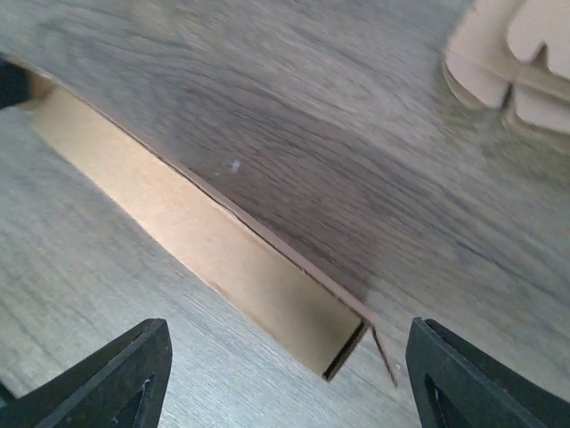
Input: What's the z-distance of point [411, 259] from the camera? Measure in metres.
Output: About 0.263 metres
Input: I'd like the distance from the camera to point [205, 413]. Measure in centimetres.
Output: About 25.9 centimetres
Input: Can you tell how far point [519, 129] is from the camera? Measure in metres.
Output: About 0.272 metres
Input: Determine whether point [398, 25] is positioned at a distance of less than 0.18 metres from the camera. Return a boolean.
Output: False
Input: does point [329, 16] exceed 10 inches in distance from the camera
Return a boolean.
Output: True
